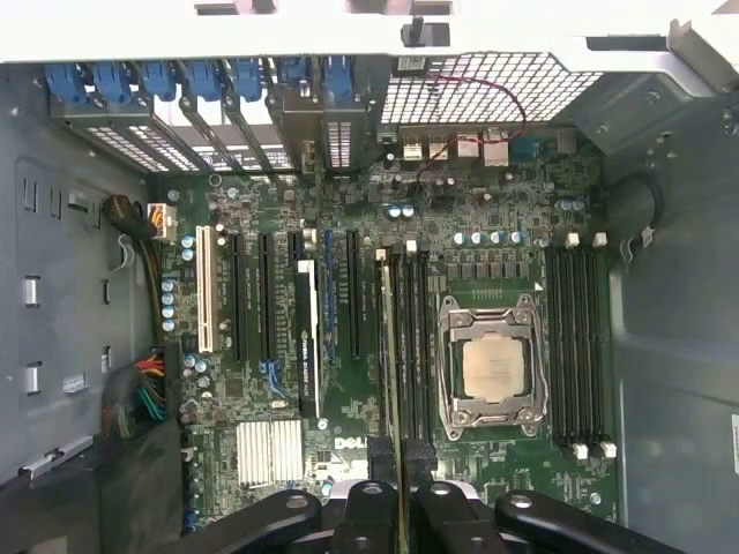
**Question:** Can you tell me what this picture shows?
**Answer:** It shows the inside of an open desktop computer from above, with a black gripper reaching in over the green circuit board.

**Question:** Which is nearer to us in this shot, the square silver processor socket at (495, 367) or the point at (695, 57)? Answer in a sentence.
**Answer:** The point at (695, 57) is nearer.

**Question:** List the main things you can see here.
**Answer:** A green motherboard, a processor in its socket, memory slots, expansion slots, a white ribbed heatsink, cables, a grey metal case and a black gripper.

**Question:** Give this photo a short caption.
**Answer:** Robot gripper working inside an open computer

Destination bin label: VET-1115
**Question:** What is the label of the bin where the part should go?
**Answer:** VET-1115

